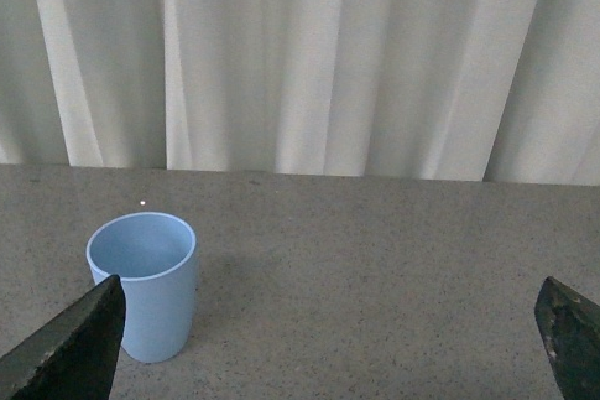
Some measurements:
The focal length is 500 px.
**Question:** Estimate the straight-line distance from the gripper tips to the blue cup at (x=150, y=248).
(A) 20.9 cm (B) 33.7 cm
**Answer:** B

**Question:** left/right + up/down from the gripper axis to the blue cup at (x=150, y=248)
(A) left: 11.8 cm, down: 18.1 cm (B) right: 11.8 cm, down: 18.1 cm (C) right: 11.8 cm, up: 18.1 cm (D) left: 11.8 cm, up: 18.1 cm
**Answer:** A

